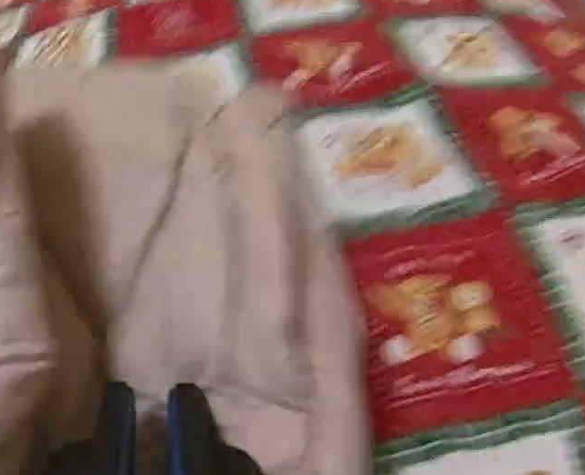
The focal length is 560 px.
1. How far into the scene is the spot at pixel (512, 395), counting from the camera (cm)? Reply in plain English.
Looks like 18.9 centimeters.
2. From this vantage point, how far off is the spot at pixel (465, 150) (cm)? Reply in plain English.
27.3 centimeters from the camera.
3. closest to cam between the spot at pixel (499, 354) and the spot at pixel (85, 32)? Reply in plain English.
The spot at pixel (499, 354) is closest.
4. Judge whether the spot at pixel (360, 253) lies more than 10 centimeters away from the camera. Answer yes or no.
Yes.
5. Distance from camera to the spot at pixel (446, 194): does it exceed 40 centimeters? Answer yes or no.
No.
6. Using depth, how far is the spot at pixel (512, 395) from the spot at pixel (360, 253) (cm)? Reply in plain English.
Around 8.8 centimeters, point to point.
